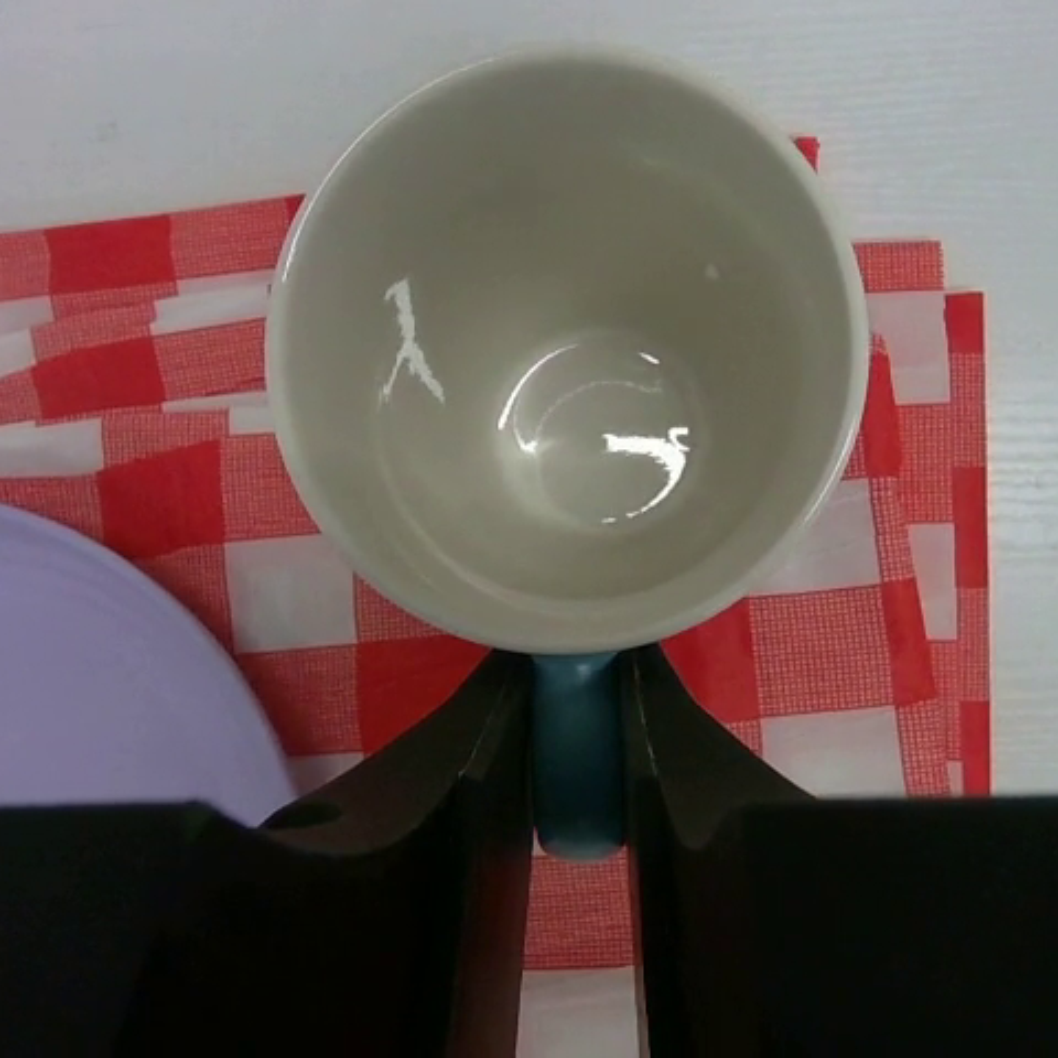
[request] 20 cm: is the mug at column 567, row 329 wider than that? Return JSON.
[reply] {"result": false}
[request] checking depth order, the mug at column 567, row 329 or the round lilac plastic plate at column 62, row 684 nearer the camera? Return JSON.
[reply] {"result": "mug"}
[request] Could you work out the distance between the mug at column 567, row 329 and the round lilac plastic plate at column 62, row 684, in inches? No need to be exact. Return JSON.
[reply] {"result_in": 6}
